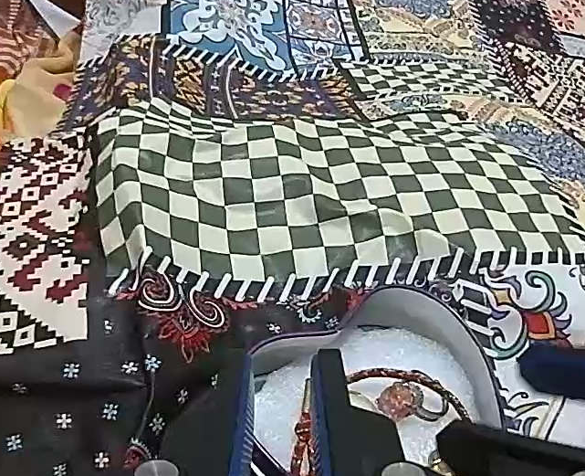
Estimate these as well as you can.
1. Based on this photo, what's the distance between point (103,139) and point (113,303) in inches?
4.3 inches
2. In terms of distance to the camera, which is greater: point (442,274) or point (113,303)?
point (442,274)
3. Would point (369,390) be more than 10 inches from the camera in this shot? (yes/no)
no
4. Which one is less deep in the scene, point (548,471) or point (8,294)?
point (548,471)
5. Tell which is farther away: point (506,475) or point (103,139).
point (103,139)
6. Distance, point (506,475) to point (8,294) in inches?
8.0 inches
